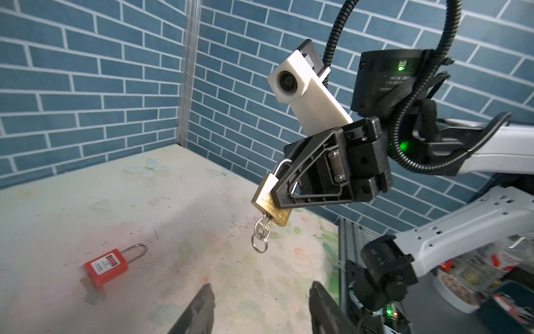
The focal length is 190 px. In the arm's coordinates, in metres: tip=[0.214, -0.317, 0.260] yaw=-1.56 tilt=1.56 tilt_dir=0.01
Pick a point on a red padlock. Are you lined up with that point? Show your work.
Red padlock: pixel (108, 266)
Spot straight below the gripper: below the image
Error right in the image ≈ -0.176 m
Error up in the image ≈ 0.156 m
Image right, in the arm's axes = (cos(yaw), sin(yaw)) = (cos(-1.56), sin(-1.56)) = (0.011, -1.000)
Image up, in the arm's axes = (-sin(yaw), cos(yaw)) = (1.000, 0.011)
Move = error right × image right + error up × image up = -0.176 × (0.011, -1.000) + 0.156 × (1.000, 0.011) = (0.154, 0.178) m
Target = tip + move = (0.214, -0.317) + (0.154, 0.178) = (0.368, -0.139) m
Distance to move = √(0.154² + 0.178²) = 0.235 m
Lined up (within 0.02 m)? 0.235 ≥ 0.02, so no
